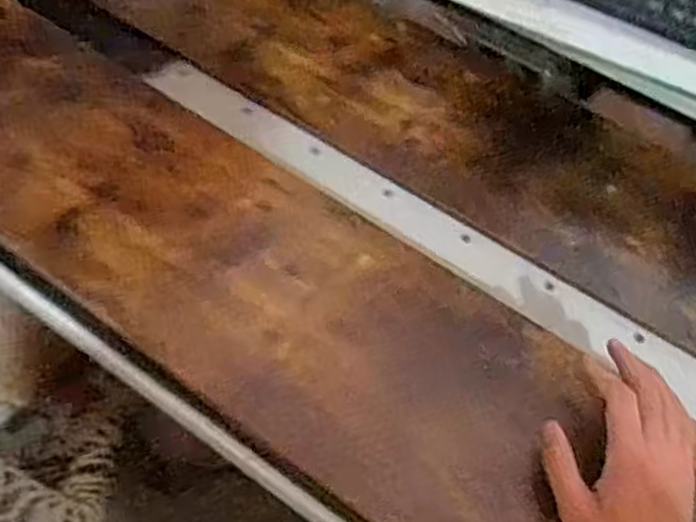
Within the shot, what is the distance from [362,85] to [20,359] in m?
0.96

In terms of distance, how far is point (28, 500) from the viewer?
1.33 m

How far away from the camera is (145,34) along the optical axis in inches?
35.28

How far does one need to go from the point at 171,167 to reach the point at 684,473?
53.2 centimetres

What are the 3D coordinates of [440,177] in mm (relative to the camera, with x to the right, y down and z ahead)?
(104, -92, 778)

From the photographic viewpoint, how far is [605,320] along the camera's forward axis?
66.3 cm

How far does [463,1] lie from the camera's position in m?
0.73

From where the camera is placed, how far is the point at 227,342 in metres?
0.63

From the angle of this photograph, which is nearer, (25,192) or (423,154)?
(25,192)

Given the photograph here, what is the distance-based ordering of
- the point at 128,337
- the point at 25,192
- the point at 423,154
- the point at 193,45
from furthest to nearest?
the point at 193,45, the point at 423,154, the point at 25,192, the point at 128,337

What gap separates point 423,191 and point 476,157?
71 mm

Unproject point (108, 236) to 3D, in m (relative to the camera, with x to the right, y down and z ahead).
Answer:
(-0.210, -0.023, 0.681)

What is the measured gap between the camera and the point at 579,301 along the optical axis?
677 millimetres

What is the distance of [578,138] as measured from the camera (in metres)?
0.75

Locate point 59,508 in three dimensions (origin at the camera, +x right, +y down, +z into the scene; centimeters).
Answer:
(-50.4, 43.9, 138.3)

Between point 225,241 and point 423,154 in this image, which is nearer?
point 225,241

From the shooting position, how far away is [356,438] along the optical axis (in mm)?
588

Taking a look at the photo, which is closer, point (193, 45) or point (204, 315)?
point (204, 315)

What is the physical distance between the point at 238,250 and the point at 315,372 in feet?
0.45

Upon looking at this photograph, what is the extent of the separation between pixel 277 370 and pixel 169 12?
521mm

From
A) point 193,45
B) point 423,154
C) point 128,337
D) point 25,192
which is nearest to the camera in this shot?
point 128,337

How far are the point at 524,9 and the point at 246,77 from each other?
331 mm

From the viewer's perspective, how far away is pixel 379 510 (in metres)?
0.56
